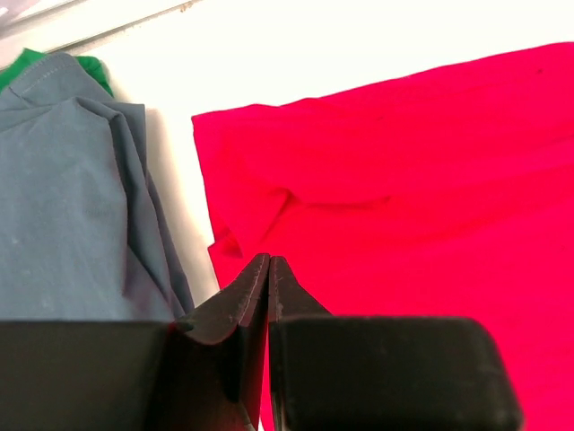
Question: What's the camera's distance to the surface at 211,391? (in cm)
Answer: 4.4 cm

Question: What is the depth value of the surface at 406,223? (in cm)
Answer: 24.8 cm

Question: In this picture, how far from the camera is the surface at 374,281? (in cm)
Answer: 25.5 cm

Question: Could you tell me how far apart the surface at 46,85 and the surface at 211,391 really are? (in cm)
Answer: 23.5 cm

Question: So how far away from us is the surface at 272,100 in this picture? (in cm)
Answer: 24.6 cm

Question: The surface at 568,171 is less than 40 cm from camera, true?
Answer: yes

